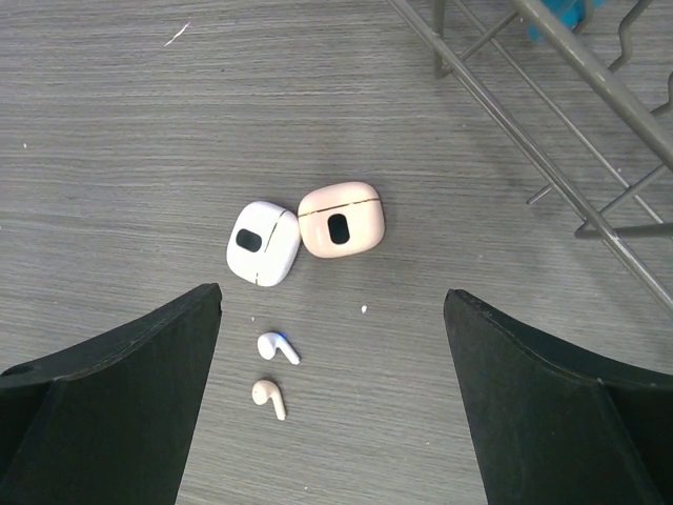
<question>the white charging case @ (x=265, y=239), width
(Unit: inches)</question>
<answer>Around 1.7in</answer>
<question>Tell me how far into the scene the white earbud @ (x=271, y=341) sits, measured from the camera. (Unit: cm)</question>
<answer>Around 27.8cm</answer>
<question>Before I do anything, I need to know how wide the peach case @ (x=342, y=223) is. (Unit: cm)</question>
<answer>Around 5.3cm</answer>
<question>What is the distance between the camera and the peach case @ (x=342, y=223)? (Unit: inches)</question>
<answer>Around 9.9in</answer>
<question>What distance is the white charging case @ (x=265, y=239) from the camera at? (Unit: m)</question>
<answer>Around 0.262m</answer>
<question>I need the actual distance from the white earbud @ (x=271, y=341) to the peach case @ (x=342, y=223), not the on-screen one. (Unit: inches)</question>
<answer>Around 3.7in</answer>
